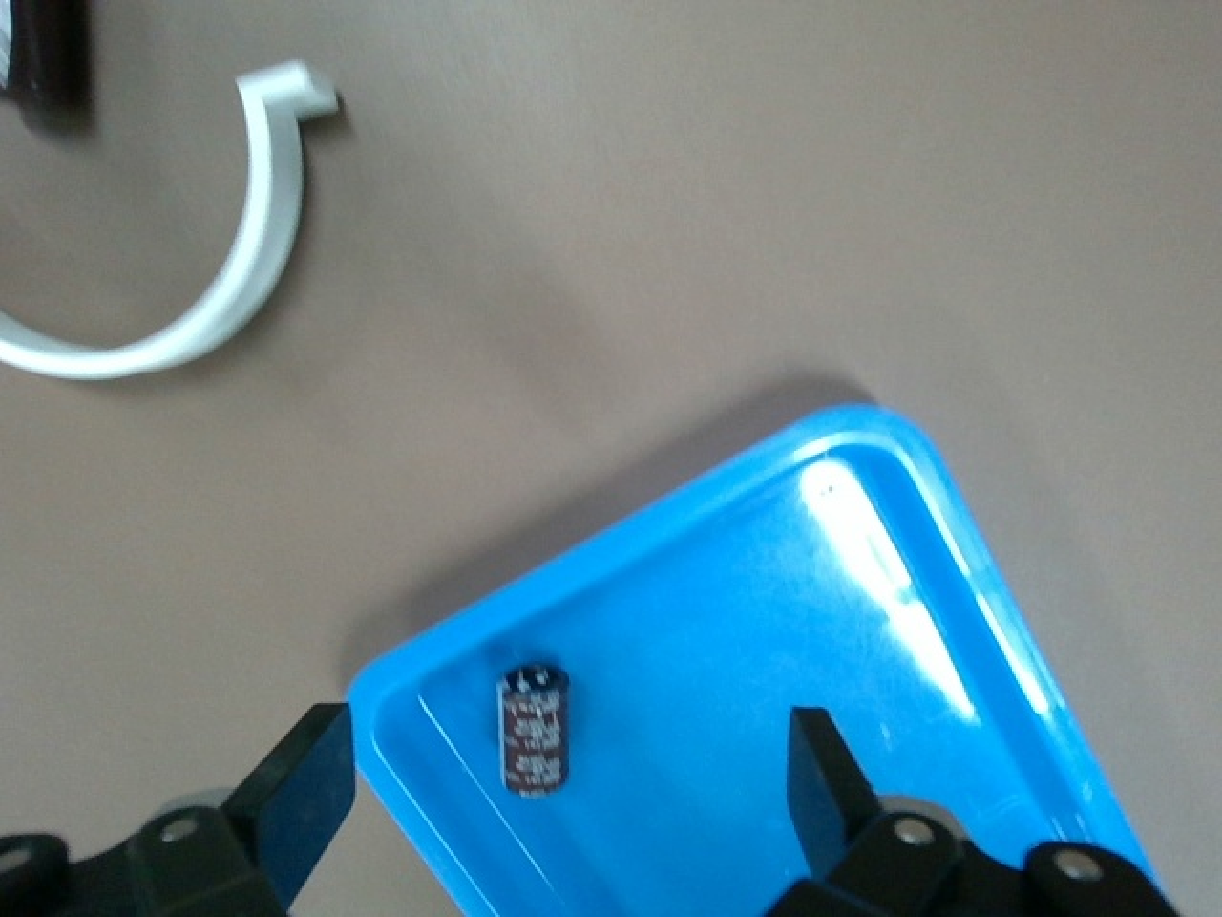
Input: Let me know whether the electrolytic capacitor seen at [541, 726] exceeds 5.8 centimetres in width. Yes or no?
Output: No
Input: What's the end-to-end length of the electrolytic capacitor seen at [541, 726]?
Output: 5 centimetres
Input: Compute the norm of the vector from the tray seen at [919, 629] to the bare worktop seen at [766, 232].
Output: 18 centimetres
